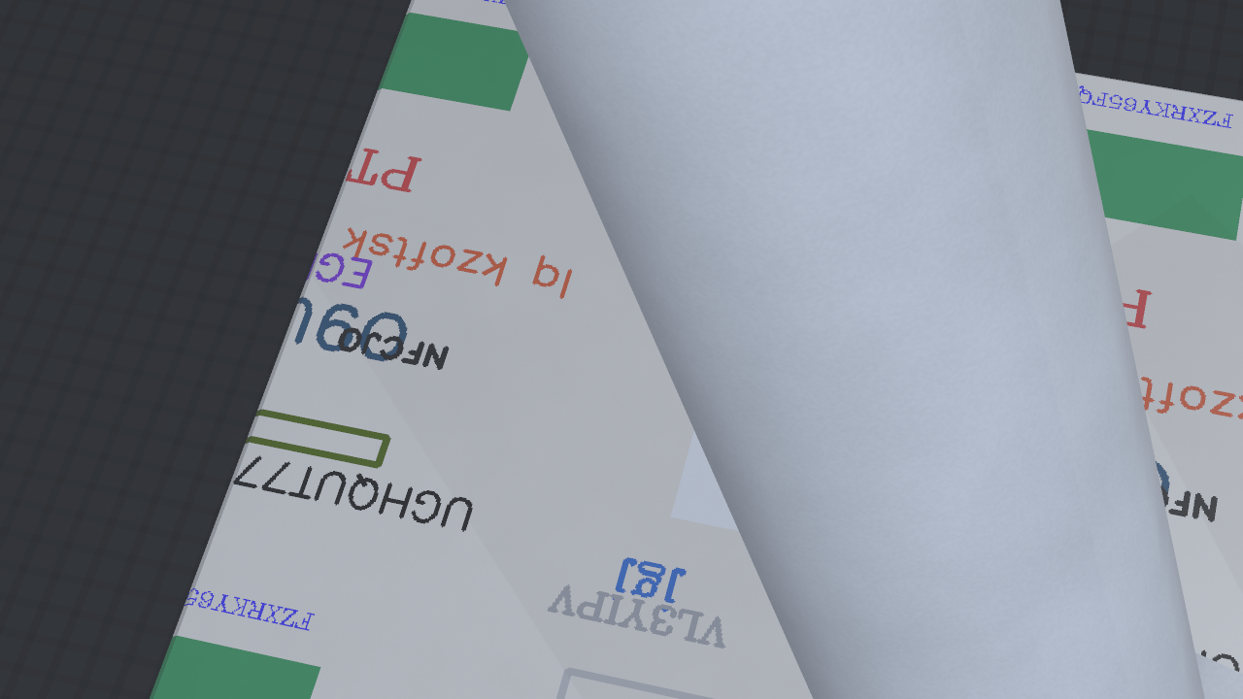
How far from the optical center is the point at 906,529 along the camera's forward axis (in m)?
0.38

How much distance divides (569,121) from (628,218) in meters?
0.02

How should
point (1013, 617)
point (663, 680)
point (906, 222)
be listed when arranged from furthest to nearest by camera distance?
1. point (663, 680)
2. point (1013, 617)
3. point (906, 222)

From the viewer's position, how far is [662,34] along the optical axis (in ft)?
0.99

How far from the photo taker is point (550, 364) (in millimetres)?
879

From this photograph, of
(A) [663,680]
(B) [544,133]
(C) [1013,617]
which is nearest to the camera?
(C) [1013,617]

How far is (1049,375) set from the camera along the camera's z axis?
367 millimetres

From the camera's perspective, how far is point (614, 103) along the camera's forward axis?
0.32 metres

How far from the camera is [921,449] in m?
0.37

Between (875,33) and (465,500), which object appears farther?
(465,500)

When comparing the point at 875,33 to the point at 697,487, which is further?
the point at 697,487

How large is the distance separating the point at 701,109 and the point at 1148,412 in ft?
1.89

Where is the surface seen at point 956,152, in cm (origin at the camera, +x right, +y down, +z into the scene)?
(4.3, -2.6, 32.6)

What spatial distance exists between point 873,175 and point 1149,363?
22.37 inches

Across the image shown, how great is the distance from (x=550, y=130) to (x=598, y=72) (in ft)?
2.04

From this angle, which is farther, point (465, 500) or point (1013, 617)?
point (465, 500)

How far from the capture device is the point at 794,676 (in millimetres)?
814

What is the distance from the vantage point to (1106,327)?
37.9 centimetres

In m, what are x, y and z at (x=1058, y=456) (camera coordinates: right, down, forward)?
(0.066, 0.016, 0.381)

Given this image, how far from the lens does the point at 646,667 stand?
81.8 centimetres

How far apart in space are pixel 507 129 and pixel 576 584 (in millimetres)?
190

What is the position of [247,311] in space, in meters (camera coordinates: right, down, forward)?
(-0.284, -0.029, 1.906)
